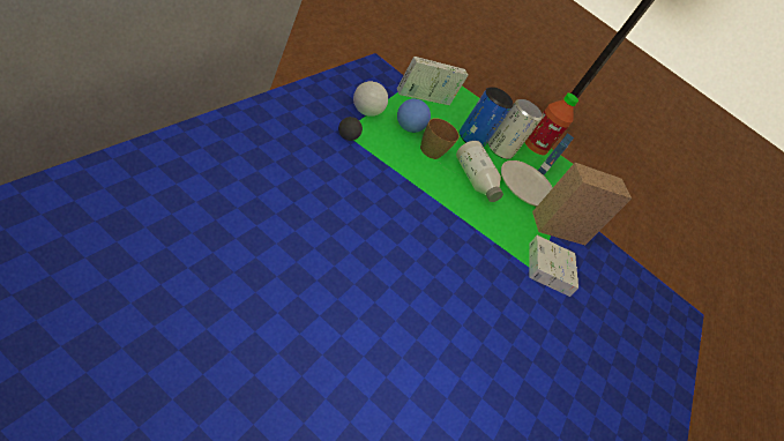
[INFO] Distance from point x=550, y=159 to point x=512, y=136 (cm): 10.6
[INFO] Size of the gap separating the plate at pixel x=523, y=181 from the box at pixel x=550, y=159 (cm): 0.8
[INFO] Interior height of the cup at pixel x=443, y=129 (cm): 5.6
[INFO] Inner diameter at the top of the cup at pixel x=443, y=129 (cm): 6.3
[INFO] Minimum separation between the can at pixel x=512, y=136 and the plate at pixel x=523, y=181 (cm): 1.1
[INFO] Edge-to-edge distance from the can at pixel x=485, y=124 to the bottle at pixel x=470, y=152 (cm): 4.5
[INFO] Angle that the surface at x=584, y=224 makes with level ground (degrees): 90
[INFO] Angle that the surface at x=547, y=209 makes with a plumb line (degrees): 0
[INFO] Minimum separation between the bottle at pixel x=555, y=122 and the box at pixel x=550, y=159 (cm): 2.3
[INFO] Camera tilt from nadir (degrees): 48
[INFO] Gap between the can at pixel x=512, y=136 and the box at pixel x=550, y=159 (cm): 6.1
